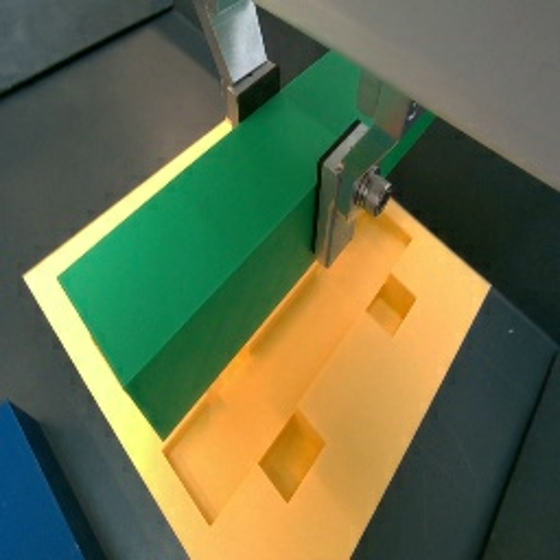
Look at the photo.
- What distance separates point (357,530) from the camera?
- 17 cm.
- Compare the depth of point (53,388) and point (226,333); which is closer to the camera?
- Point (226,333).
- Between point (158,523) and point (226,333), how far is it?
- 16 cm.
- dist point (353,502) to point (147,510)?
- 13 cm.
- Need to know if point (147,510) is further from the camera than point (502,285). (yes/no)
- No.
- Depth estimate for point (158,523), please.
- 22 cm.
- Range to point (353,502)?
- 18 cm.
